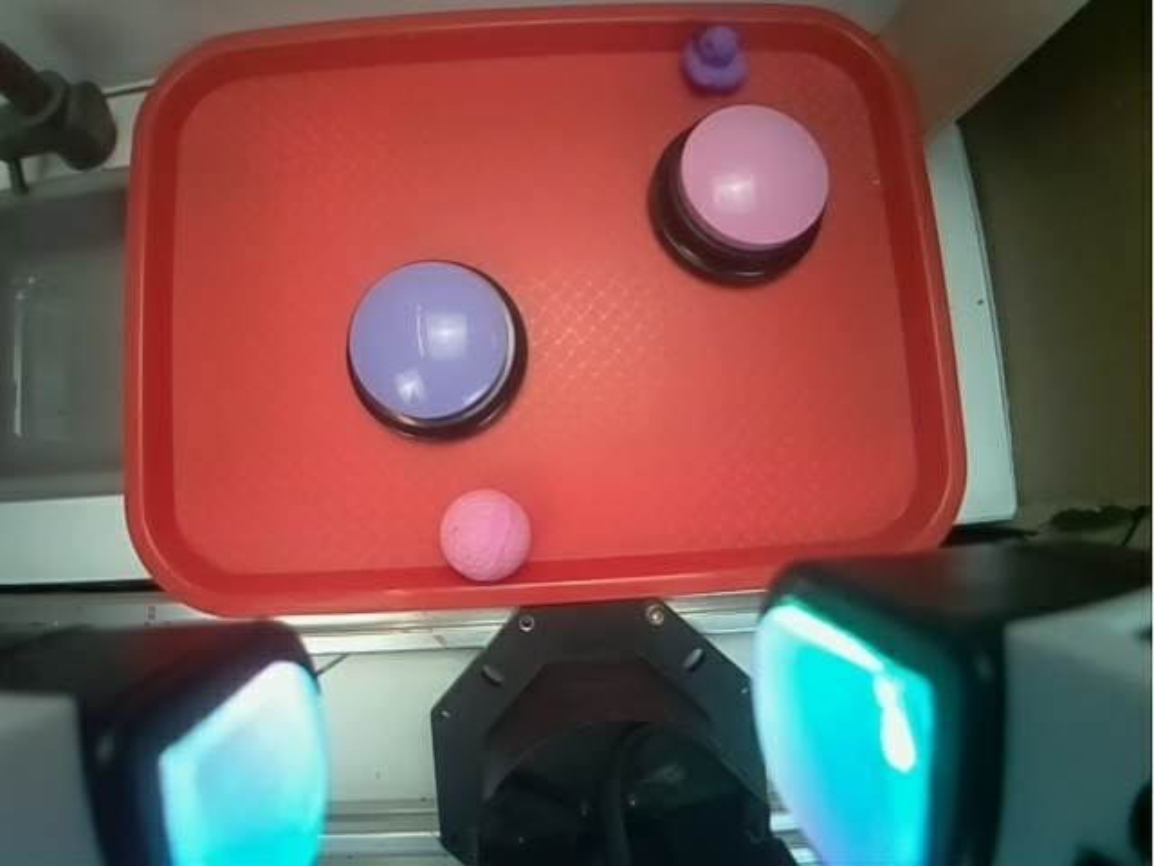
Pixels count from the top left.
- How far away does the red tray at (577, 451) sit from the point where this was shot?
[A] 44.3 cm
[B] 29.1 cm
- B
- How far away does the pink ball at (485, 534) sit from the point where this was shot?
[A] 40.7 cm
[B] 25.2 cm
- B
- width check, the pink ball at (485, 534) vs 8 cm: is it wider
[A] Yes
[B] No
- B
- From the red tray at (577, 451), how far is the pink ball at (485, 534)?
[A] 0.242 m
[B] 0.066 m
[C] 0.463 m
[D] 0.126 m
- B
